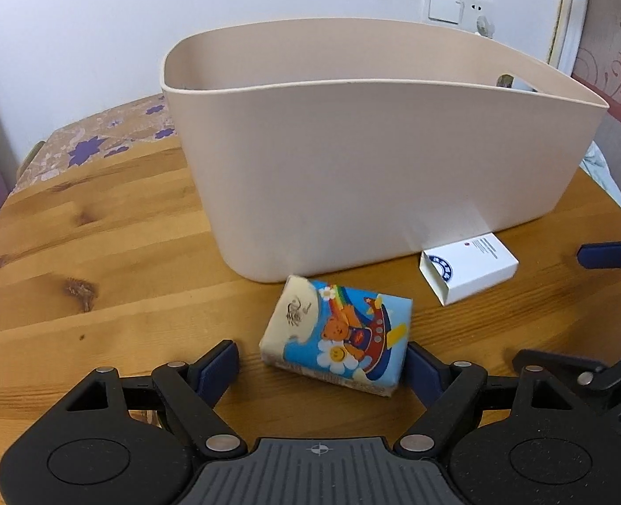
the surface at (415, 228) to the surface at (543, 287) straight line - 11.0 centimeters
nearest to cam (the surface at (506, 318)|the surface at (80, 265)) - the surface at (506, 318)
the surface at (548, 283) distance from the surface at (248, 306) - 20.2 centimeters
the surface at (172, 64) depth (from camera) - 16.1 centimeters
sensor-to-surface at (415, 228) distance - 17.1 centimeters
